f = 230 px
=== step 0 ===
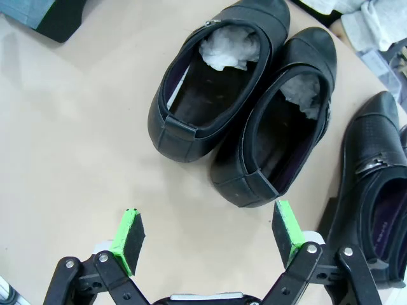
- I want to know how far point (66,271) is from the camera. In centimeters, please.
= 7.5
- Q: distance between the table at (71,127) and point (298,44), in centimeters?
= 28.5
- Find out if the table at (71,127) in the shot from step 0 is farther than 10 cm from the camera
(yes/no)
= yes
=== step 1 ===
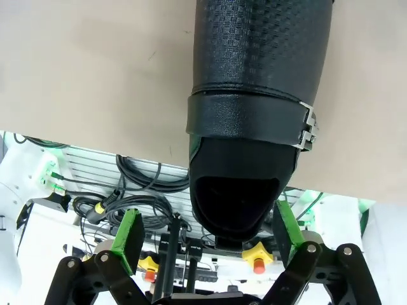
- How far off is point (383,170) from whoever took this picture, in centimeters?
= 23.0
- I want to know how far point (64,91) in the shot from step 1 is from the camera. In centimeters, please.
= 20.2
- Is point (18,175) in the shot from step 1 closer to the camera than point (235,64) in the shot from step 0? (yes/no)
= no
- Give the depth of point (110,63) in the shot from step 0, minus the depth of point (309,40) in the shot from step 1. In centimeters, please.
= 14.8
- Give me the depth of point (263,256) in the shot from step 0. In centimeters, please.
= 25.2
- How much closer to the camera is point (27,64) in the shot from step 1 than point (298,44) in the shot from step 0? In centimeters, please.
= 5.8
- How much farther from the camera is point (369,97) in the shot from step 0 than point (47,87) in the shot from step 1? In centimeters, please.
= 9.6
